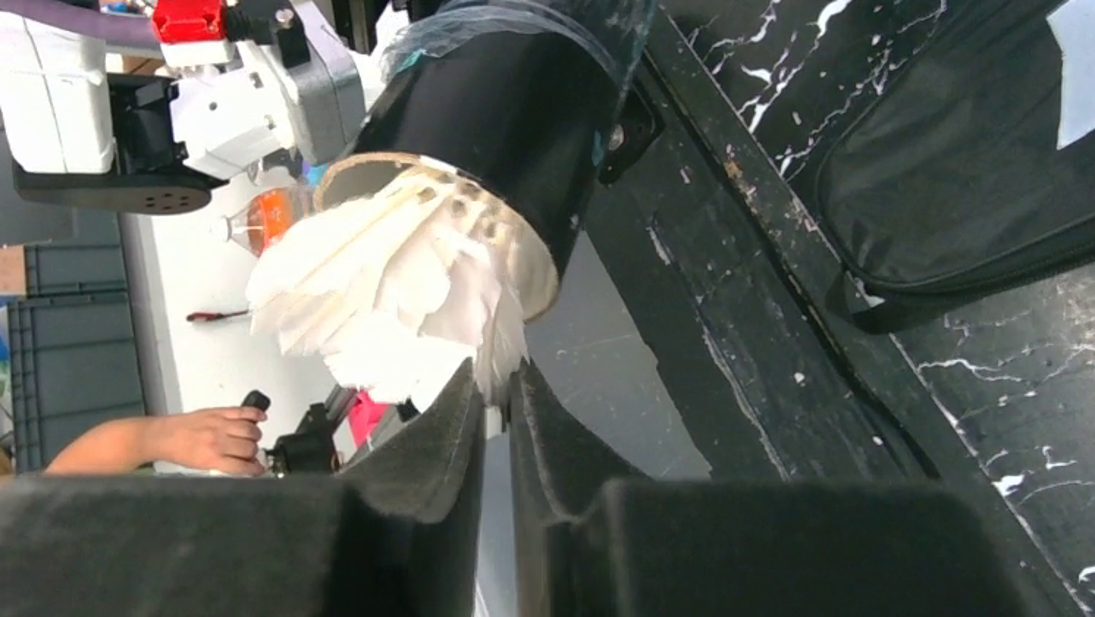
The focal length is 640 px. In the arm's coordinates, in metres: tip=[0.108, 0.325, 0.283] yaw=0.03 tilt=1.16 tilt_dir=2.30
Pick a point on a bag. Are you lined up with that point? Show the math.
Bag: pixel (972, 175)
Where the gripper would land if it went straight down: (497, 369)
Error right in the picture ≈ 0.004 m
Error up in the picture ≈ 0.058 m
Picture right, in the arm's axes = (cos(yaw), sin(yaw)) = (cos(0.03), sin(0.03)) = (1.000, 0.030)
Picture up, in the arm's axes = (-sin(yaw), cos(yaw)) = (-0.030, 1.000)
Move = error right × picture right + error up × picture up = 0.004 × (1.000, 0.030) + 0.058 × (-0.030, 1.000) = (0.002, 0.058) m
Goal = tip + move = (0.108, 0.325) + (0.002, 0.058) = (0.110, 0.383) m
Length of the move = √(0.002² + 0.058²) = 0.058 m
Lined up (within 0.02 m)? 0.058 ≥ 0.02, so no
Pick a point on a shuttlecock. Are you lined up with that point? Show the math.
Shuttlecock: pixel (385, 291)
Where the gripper would land if it went straight down: (497, 369)
Error right in the picture ≈ -0.008 m
Error up in the picture ≈ 0.018 m
Picture right, in the arm's axes = (cos(yaw), sin(yaw)) = (cos(0.03), sin(0.03)) = (1.000, 0.030)
Picture up, in the arm's axes = (-sin(yaw), cos(yaw)) = (-0.030, 1.000)
Move = error right × picture right + error up × picture up = -0.008 × (1.000, 0.030) + 0.018 × (-0.030, 1.000) = (-0.009, 0.018) m
Goal = tip + move = (0.108, 0.325) + (-0.009, 0.018) = (0.099, 0.343) m
Length of the move = √((-0.009)² + 0.018²) = 0.02012 m
Lined up (within 0.02 m)? 0.02012 ≥ 0.02, so no
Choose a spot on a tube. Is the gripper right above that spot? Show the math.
Tube: pixel (125, 31)
Where the gripper would land if it went straight down: (497, 369)
Error right in the picture ≈ -0.104 m
Error up in the picture ≈ 0.091 m
Picture right, in the arm's axes = (cos(yaw), sin(yaw)) = (cos(0.03), sin(0.03)) = (1.000, 0.030)
Picture up, in the arm's axes = (-sin(yaw), cos(yaw)) = (-0.030, 1.000)
Move = error right × picture right + error up × picture up = -0.104 × (1.000, 0.030) + 0.091 × (-0.030, 1.000) = (-0.107, 0.088) m
Goal = tip + move = (0.108, 0.325) + (-0.107, 0.088) = (0.001, 0.413) m
Length of the move = √((-0.107)² + 0.088²) = 0.139 m
Lined up (within 0.02 m)? 0.139 ≥ 0.02, so no
